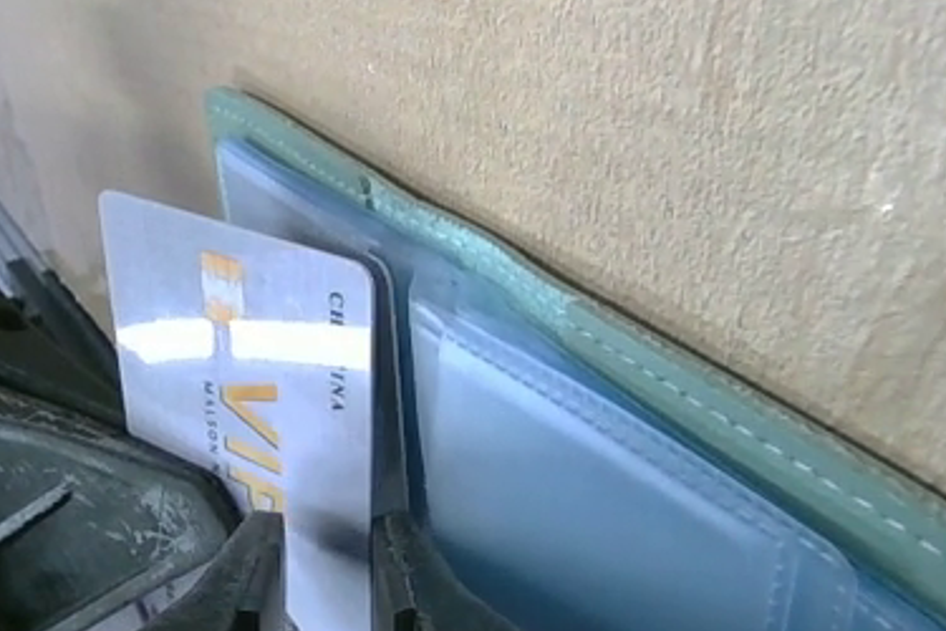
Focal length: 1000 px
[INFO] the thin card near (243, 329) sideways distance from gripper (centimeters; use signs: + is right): -1.2
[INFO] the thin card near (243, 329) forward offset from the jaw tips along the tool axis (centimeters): 2.3
